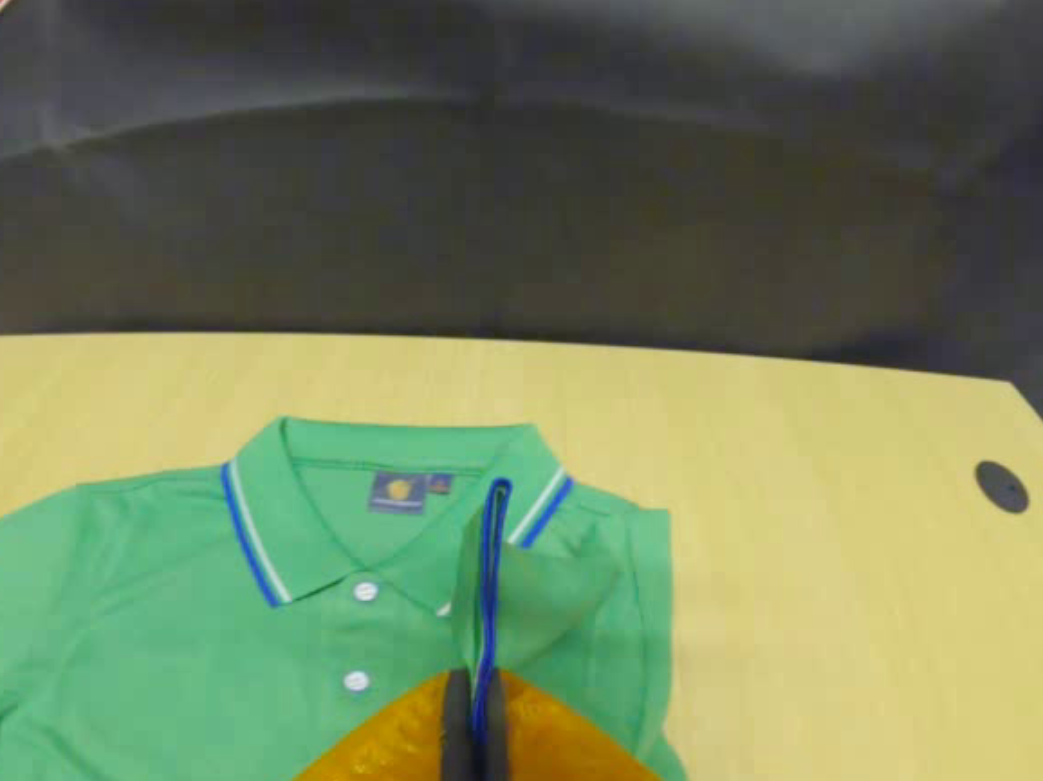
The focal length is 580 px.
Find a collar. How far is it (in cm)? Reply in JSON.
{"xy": [293, 551], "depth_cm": 25.5}
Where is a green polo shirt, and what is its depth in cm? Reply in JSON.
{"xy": [181, 617], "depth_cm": 22.3}
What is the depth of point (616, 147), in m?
0.298
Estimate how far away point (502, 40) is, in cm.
25.4
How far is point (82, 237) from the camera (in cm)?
34.4
